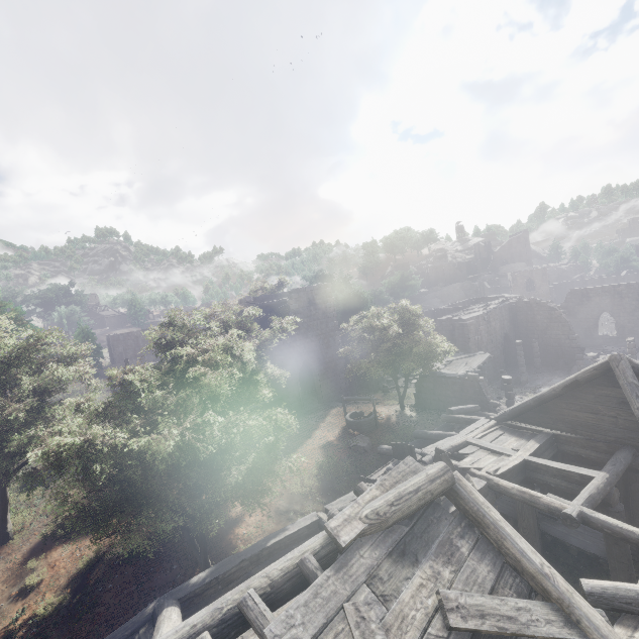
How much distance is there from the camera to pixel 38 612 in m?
10.8

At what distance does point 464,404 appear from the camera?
20209 millimetres

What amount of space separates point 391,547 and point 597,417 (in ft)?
36.8

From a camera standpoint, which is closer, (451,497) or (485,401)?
(451,497)

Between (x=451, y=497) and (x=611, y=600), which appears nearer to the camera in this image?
(x=451, y=497)

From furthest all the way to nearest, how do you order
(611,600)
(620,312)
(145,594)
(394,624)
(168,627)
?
(620,312), (145,594), (611,600), (168,627), (394,624)

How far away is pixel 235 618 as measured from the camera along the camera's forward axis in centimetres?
380

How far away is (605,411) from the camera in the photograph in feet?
37.1

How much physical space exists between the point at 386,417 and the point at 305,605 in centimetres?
1864

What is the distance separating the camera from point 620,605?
19.2ft

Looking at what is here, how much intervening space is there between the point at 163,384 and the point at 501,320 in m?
33.4

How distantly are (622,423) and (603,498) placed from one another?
10.9ft

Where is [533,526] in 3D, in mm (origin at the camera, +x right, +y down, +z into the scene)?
(7482, 7258, 11317)

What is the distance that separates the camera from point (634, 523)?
1115 cm

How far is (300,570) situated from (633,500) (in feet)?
43.2

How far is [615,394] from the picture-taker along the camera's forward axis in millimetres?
11012

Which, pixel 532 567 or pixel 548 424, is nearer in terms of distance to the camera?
pixel 532 567

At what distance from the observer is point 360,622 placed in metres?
3.71

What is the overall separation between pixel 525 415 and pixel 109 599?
17.0m

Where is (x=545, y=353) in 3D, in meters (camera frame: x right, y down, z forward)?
(23.59, 3.66, 33.79)

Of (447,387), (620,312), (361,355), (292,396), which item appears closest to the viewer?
(447,387)

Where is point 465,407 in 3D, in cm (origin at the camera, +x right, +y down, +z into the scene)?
(773, 467, 1708)

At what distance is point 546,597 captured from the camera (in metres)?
4.46
